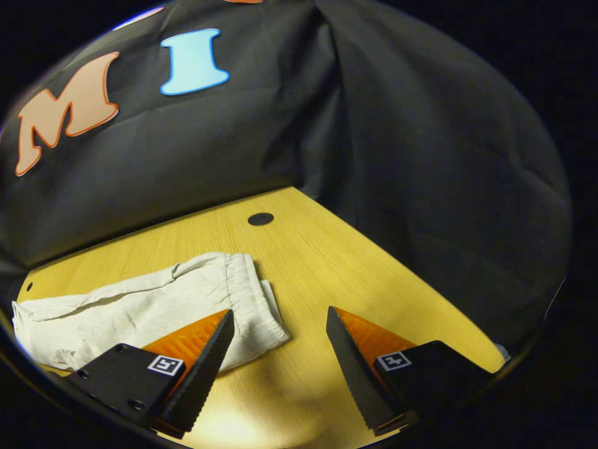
Estimate depth: the spot at pixel column 131, row 231.
Answer:
40.1 centimeters
Quick one: depth of the trousers at column 145, row 308?
Answer:
17.3 centimeters
Estimate how far the spot at pixel column 131, row 231 lies from the trousers at column 145, row 308 in the physical scene.
Answer:
36.3 centimeters
Please report the distance between the lens and the spot at pixel column 329, row 158.
Answer:
59.6 centimeters
How far does the spot at pixel column 329, row 158 sit from the spot at pixel column 369, row 262?
Answer:
43.2 centimeters
Check which of the spot at pixel column 369, row 262 and the spot at pixel column 318, row 312 is farther from the camera.
Answer:
the spot at pixel column 369, row 262
How much distance separates the camera from the spot at pixel column 303, row 300?
Answer:
22.7 centimeters
For this image, determine the depth of the spot at pixel column 402, row 242.
Answer:
57.0 centimeters
